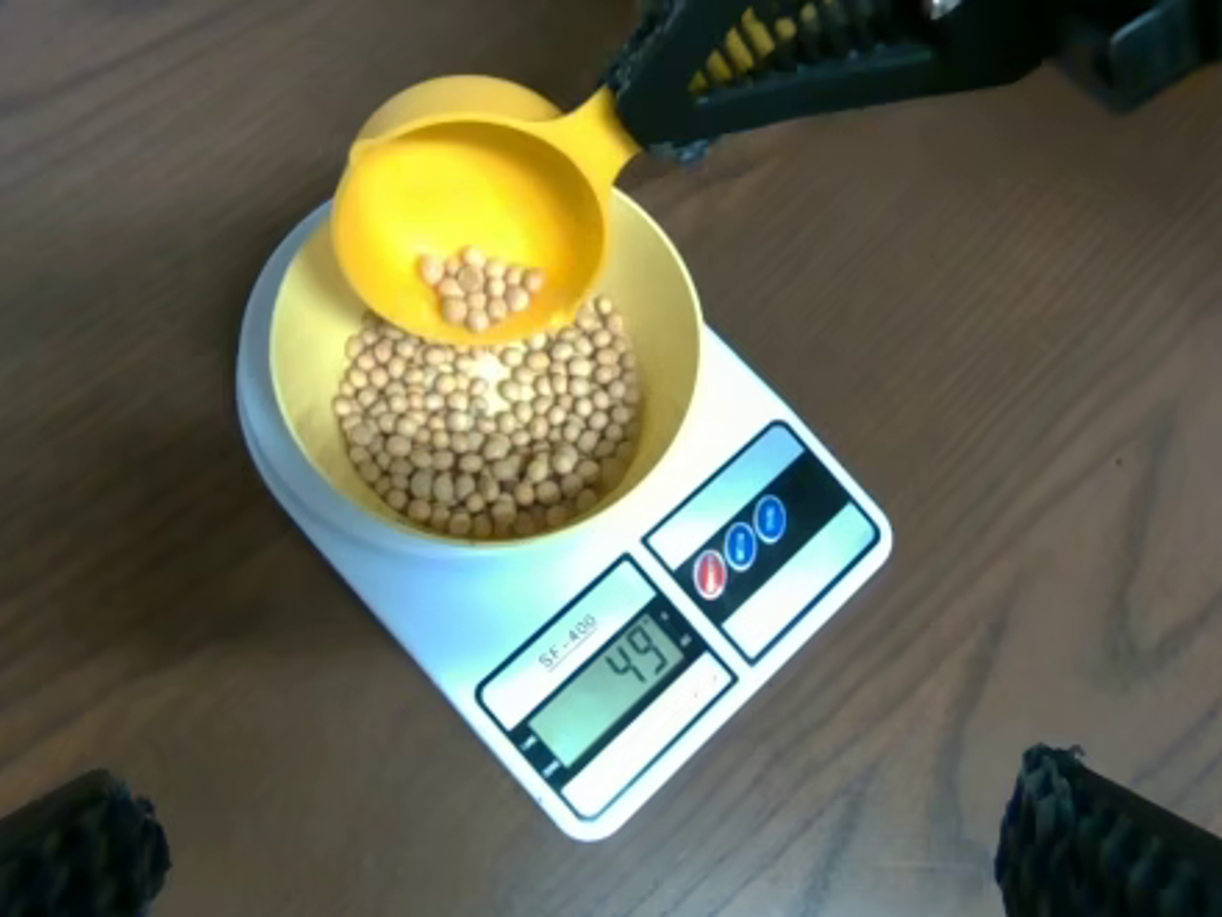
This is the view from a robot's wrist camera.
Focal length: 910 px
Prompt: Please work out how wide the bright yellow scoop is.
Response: Around 2.4 in across.

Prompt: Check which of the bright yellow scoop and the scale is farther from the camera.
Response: I think the scale.

